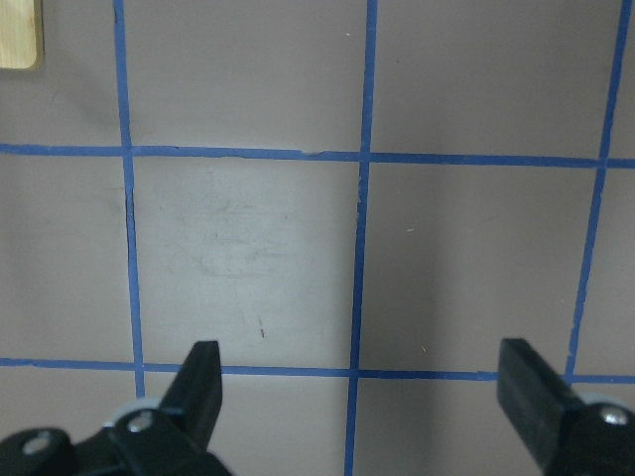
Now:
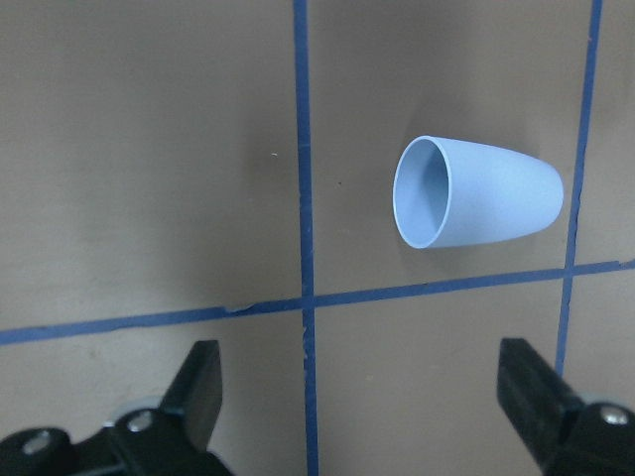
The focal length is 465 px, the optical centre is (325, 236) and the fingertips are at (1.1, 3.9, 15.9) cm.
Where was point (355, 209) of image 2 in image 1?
[409, 85]
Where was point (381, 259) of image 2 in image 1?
[429, 128]
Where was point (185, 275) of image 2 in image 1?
[275, 122]
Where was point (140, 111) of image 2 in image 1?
out of view
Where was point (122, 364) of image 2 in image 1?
[225, 182]
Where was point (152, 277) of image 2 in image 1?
[251, 120]
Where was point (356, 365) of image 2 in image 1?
[400, 216]
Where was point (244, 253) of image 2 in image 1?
[319, 110]
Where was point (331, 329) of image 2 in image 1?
[382, 182]
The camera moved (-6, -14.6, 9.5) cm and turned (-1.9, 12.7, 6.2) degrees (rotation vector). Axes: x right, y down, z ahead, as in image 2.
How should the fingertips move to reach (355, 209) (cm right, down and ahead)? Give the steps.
Same point in image 1: (409, 85)
Lens distortion: small
With the camera's turn undone = (409, 85) rotated by (1.9, -12.7, -6.2) degrees = (288, 67)
Disparity in y = 67 - 209 = -142 px
Pixels from centre = 67 - 236 = -169 px
Depth = (focal length * move down - pixels from centre * move ahead) / disparity = (465 * (-14.6) - (-169) * 9.5) / (-142) = (-6789 - (-1605.5)) / (-142) = -5183.5 / (-142) = 36.5 cm
Right of the camera = (x - centre x) * depth / focal length = (355 - 325) * 36.5 / 465 = 2.4 cm
Down from the camera = (y - centre y) * depth / focal length = (209 - 236) * 36.5 / 465 = -2.1 cm
From the fingertips = (right, down, depth) - fingertips = (2.4, -2.1, 36.5) - (1.1, 3.9, 15.9) = (1.3, -6.0, 20.6) cm
Between the fingers? no
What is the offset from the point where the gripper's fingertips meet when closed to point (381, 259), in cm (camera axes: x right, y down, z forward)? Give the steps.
Same point in image 1: (429, 128)
Lens distortion: small
With the camera's turn undone = (429, 128) rotated by (1.9, -12.7, -6.2) degrees = (312, 109)
Disparity in y = 109 - 259 = -150 px
Pixels from centre = 109 - 236 = -127 px
Depth = (focal length * move down - pixels from centre * move ahead) / disparity = (465 * (-14.6) - (-127) * 9.5) / (-150) = (-6789 - (-1206.5)) / (-150) = -5582.5 / (-150) = 37.2 cm
Right of the camera = (x - centre x) * depth / focal length = (381 - 325) * 37.2 / 465 = 4.5 cm
Down from the camera = (y - centre y) * depth / focal length = (259 - 236) * 37.2 / 465 = 1.8 cm
From the fingertips = (right, down, depth) - fingertips = (4.5, 1.8, 37.2) - (1.1, 3.9, 15.9) = (3.4, -2.1, 21.3) cm
Between the fingers? no
